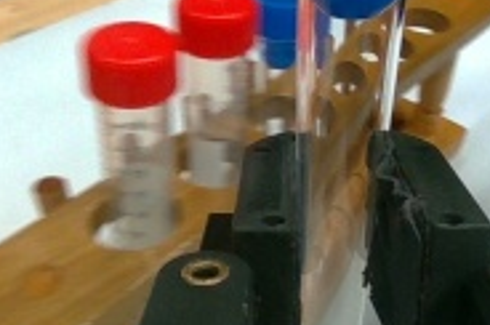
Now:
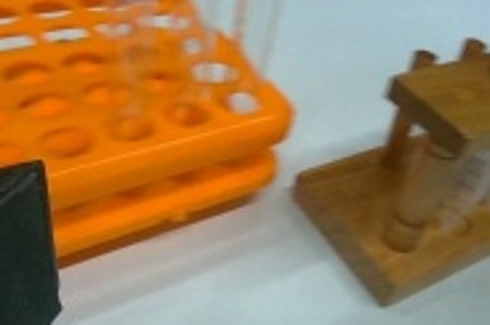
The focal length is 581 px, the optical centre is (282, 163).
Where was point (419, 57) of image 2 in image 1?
[43, 191]
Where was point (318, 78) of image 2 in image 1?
[22, 181]
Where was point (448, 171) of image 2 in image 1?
out of view
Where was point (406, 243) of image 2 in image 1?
out of view
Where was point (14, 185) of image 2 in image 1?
on the gripper
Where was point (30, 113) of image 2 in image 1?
out of view
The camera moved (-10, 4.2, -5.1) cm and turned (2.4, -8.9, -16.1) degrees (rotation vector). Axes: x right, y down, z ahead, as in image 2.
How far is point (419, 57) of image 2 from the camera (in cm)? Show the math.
Match in image 1: (43, 191)
Lens distortion: small
Corrected for the turn = (43, 191) rotated by (-2.4, 8.9, 16.1) degrees = (140, 161)
Parallax in x = 140 − 419 = -279 px
Pixels from centre = 140 − 282 = -142 px
Depth = (focal length × move right − pixels from centre × move ahead) ÷ parallax = (581 × (-10) − (-142) × (-5.1)) ÷ (-279) = (-5810 − 724.2) ÷ (-279) = -6534.2 ÷ (-279) = 23.4 cm
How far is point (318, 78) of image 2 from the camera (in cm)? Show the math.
Match in image 1: (22, 181)
Lens distortion: small
Corrected for the turn = (22, 181) rotated by (-2.4, 8.9, 16.1) degrees = (125, 147)
Parallax in x = 125 − 318 = -193 px
Pixels from centre = 125 − 282 = -157 px
Depth = (focal length × move right − pixels from centre × move ahead) ÷ parallax = (581 × (-10) − (-157) × (-5.1)) ÷ (-193) = (-5810 − 800.7) ÷ (-193) = -6610.7 ÷ (-193) = 34.3 cm
